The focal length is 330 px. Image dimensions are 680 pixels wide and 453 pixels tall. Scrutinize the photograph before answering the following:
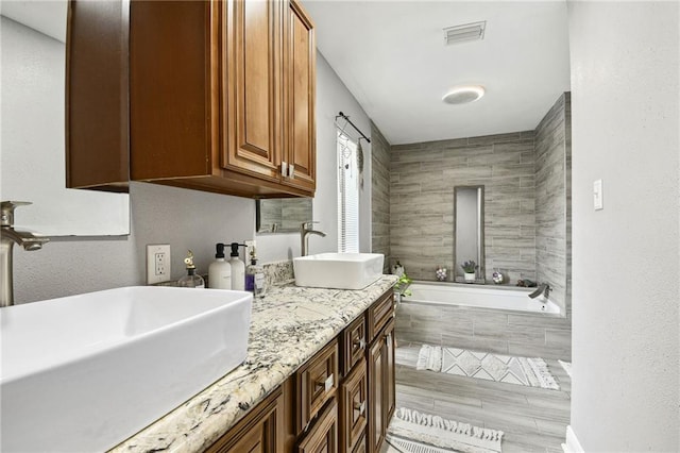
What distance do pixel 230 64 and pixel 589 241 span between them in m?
1.61

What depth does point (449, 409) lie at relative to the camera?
218cm

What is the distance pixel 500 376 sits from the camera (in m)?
2.64

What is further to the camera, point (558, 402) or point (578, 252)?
point (558, 402)

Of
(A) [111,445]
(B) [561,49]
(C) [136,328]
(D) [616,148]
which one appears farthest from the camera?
(B) [561,49]

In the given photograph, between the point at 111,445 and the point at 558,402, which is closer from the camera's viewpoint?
the point at 111,445

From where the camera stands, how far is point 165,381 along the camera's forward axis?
47 centimetres

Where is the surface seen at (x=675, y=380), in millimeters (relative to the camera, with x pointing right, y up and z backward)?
(901, -413, -876)

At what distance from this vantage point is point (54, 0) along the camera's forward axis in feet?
2.68

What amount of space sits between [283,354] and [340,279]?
81cm

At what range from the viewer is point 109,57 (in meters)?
0.90

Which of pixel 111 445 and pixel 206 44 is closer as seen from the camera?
pixel 111 445

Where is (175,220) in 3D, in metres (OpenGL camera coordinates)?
(-0.57, 0.02, -1.13)

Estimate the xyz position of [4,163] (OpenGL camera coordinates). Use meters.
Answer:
(-0.73, 0.14, -0.71)

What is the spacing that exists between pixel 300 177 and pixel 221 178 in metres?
0.51

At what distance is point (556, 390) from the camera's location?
2416mm

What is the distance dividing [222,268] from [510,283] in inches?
159

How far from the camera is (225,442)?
54 centimetres

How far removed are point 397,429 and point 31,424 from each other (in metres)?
2.06

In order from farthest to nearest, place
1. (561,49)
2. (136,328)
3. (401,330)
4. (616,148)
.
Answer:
(401,330) → (561,49) → (616,148) → (136,328)

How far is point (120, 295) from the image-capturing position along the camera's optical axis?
831 mm

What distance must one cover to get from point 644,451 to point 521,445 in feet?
3.19

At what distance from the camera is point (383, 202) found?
171 inches
